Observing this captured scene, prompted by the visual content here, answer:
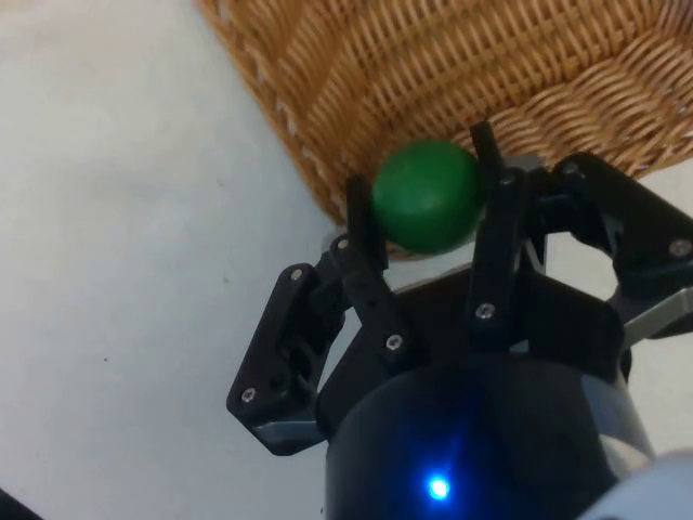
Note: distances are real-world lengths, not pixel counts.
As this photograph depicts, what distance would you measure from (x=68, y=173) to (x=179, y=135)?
0.068 metres

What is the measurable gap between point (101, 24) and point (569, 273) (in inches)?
11.08

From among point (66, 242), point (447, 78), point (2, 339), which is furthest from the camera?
point (2, 339)

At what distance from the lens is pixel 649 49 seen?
0.288m

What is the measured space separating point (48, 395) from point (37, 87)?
0.239m

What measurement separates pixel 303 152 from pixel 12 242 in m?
0.212

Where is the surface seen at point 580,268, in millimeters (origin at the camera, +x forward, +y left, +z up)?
(385, -135, 2)

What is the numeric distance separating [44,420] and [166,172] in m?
0.247

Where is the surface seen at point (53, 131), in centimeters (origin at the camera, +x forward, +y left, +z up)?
(34.3, 15.2, 7.2)

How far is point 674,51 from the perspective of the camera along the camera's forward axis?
0.279 meters

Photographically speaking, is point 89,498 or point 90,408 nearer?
point 90,408

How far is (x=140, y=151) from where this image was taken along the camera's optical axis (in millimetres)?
348

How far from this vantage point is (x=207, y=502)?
1.802 ft

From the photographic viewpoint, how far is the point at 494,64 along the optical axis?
299mm

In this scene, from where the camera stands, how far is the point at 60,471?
53.1cm

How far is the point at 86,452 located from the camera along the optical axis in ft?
1.683

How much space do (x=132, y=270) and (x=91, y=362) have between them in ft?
0.304

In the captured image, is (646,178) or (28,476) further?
(28,476)

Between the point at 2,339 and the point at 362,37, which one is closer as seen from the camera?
the point at 362,37

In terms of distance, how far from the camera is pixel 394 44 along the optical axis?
294mm

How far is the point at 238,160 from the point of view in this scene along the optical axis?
34.9 centimetres

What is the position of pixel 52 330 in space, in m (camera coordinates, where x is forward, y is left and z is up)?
(0.432, 0.193, -0.039)

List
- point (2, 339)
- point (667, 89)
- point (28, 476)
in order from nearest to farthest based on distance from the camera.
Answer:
point (667, 89) < point (2, 339) < point (28, 476)
